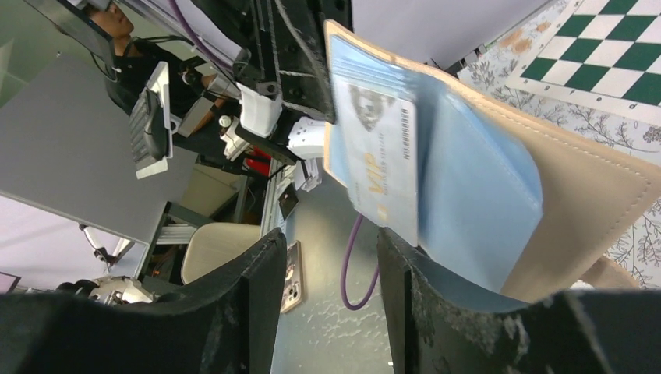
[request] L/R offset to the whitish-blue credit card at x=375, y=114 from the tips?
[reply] 2.0 cm right
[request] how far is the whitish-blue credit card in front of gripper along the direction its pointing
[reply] about 4.6 cm
